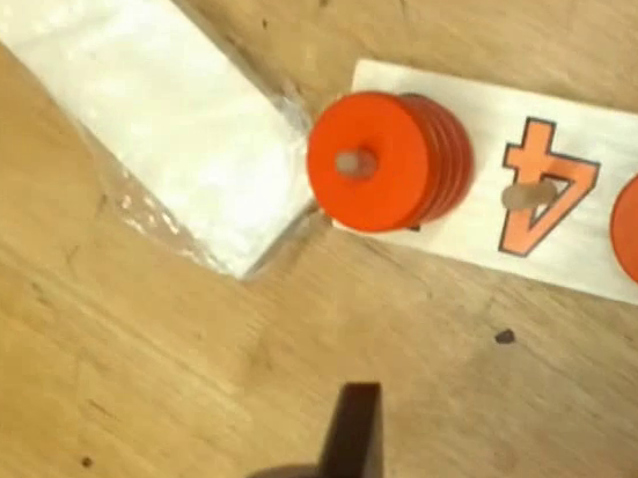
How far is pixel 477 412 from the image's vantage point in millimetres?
272

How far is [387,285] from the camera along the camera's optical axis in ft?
0.919

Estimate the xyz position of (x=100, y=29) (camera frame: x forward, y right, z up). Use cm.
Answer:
(28.6, -6.7, 6.5)

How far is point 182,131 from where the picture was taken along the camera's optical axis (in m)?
0.281

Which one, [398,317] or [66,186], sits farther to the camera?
[66,186]

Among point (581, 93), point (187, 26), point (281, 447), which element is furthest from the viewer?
point (281, 447)

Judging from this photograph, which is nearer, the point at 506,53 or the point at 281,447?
the point at 506,53

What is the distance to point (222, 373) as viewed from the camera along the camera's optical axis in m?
0.312

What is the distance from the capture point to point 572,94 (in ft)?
0.809

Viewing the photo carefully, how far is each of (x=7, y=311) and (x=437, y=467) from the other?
0.179 metres

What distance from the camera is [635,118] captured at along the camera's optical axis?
231mm

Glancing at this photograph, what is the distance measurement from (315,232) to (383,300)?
33mm

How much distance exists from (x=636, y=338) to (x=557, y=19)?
3.87 inches

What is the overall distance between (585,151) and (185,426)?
0.178m

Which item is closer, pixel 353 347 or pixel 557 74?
pixel 557 74

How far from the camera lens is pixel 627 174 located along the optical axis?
23.2 centimetres

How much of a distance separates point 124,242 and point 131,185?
0.025 meters

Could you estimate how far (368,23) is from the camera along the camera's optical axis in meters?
0.271

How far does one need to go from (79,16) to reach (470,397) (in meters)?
0.173

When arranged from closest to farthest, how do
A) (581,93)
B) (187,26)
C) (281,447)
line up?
1. (581,93)
2. (187,26)
3. (281,447)

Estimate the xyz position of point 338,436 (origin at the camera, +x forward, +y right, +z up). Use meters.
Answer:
(0.135, 0.003, -0.032)

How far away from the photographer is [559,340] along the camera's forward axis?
0.843 feet

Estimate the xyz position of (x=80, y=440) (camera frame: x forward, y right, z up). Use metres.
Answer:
(0.344, -0.091, -0.079)
